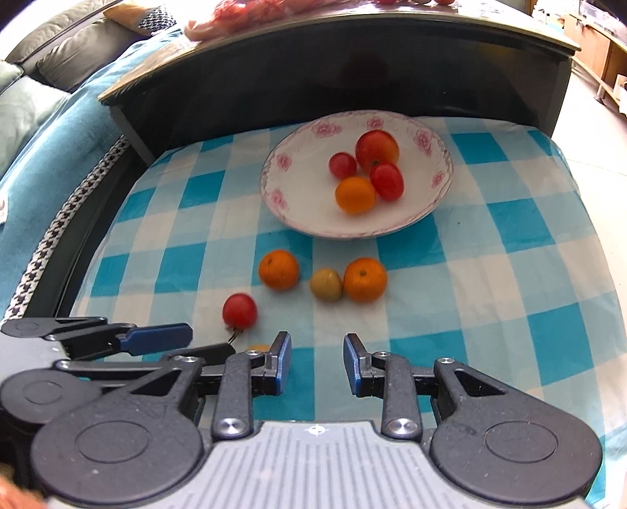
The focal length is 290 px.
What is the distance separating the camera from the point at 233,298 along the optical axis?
0.22 metres

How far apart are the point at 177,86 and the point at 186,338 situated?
32.4cm

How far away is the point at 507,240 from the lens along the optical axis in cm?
21.1

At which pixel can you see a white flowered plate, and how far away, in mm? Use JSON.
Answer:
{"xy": [302, 204], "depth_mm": 270}

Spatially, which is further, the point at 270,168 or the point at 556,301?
the point at 270,168

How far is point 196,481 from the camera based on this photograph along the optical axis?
1.55 inches

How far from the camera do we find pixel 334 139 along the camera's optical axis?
0.30 m

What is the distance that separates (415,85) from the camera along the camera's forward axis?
0.27 metres

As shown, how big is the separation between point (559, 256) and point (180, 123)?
0.49 meters

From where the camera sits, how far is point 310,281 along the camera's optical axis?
0.22 meters

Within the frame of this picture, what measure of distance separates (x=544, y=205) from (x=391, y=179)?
0.16 meters

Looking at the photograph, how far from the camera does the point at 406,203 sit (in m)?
0.24

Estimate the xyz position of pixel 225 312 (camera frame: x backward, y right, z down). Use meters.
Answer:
(-0.220, -0.070, 0.031)

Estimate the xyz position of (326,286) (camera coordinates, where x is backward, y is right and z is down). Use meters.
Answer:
(-0.215, 0.008, 0.010)

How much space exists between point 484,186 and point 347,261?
15.9 cm

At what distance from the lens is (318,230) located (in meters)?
0.23

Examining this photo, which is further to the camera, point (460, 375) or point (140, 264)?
point (140, 264)

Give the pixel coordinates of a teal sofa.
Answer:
(47, 129)

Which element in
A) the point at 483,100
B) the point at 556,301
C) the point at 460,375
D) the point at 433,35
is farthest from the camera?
the point at 483,100

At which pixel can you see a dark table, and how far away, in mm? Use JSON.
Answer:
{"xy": [353, 63], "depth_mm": 260}
